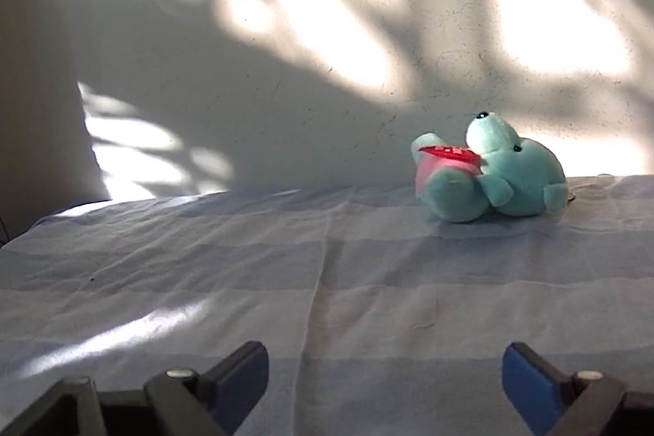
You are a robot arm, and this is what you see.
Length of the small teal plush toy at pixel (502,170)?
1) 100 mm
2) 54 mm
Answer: 1
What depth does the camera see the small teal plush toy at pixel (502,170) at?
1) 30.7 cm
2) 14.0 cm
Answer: 1
